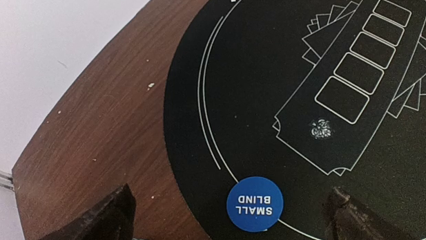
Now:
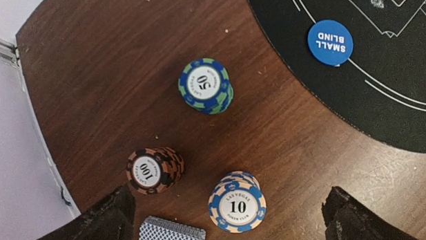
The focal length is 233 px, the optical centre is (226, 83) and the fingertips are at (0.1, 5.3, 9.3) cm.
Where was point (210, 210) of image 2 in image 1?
out of view
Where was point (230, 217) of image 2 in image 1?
out of view
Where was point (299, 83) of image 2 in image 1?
out of view
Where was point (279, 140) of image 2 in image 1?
out of view
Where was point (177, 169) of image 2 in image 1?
out of view
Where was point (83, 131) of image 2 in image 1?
out of view
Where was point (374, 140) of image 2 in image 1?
out of view
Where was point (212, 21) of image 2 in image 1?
[141, 185]
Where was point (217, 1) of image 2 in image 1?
[145, 162]
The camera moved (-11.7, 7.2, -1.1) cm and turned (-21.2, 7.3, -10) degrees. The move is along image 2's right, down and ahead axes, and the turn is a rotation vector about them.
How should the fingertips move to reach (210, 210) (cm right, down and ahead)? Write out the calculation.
Same point in image 1: out of view, so can't triangulate
Depth ~ 15.5 cm
Right of the camera ~ -1.2 cm
Down from the camera ~ 9.5 cm
From the fingertips = (right, down, depth) - fingertips = (-1.2, 9.5, 15.5) - (0.1, 5.3, 9.3) = (-1.3, 4.2, 6.2) cm
Would the fingertips close on that exact spot? no
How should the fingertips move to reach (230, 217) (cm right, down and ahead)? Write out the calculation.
Same point in image 1: out of view, so can't triangulate
Depth ~ 15.1 cm
Right of the camera ~ 0.3 cm
Down from the camera ~ 9.8 cm
From the fingertips = (right, down, depth) - fingertips = (0.3, 9.8, 15.1) - (0.1, 5.3, 9.3) = (0.2, 4.5, 5.8) cm
Would the fingertips close on that exact spot? no
